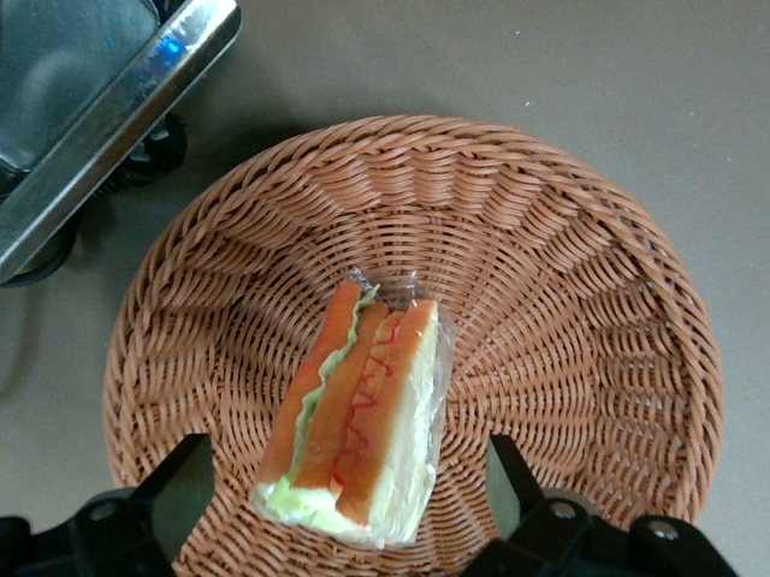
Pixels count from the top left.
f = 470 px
**On which side, left or right, of the fingers is the basket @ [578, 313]?
A. left
B. right**
B

**What vertical correction in the tool frame aligns the tool tip with the basket?
A. 2.7 cm down
B. 2.7 cm up**
B

**Along the approach direction, how far is the basket past the fingertips?
A. 9.4 cm
B. 43.3 cm
C. 93.0 cm
D. 20.1 cm**
A

**Find the left/right offset of the sandwich relative to the tips of the gripper.**
0.2 cm right

